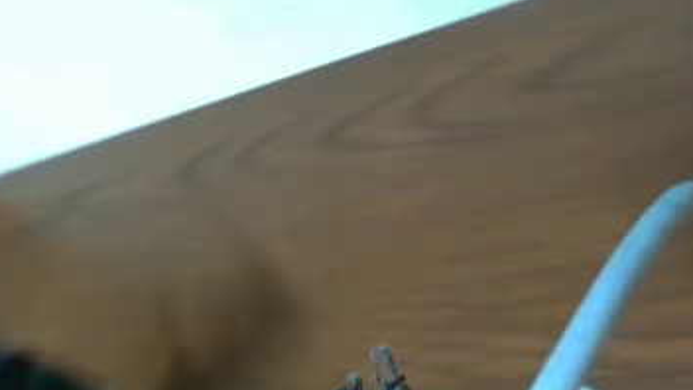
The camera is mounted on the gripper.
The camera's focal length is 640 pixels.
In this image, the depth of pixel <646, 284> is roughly 39.4 cm.
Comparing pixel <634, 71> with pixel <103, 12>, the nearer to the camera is pixel <634, 71>.
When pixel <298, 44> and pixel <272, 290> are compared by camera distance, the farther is pixel <298, 44>.
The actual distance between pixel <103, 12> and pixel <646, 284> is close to 59.0 cm.
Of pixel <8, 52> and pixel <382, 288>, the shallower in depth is pixel <382, 288>.
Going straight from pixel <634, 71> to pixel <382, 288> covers 25.3 cm.
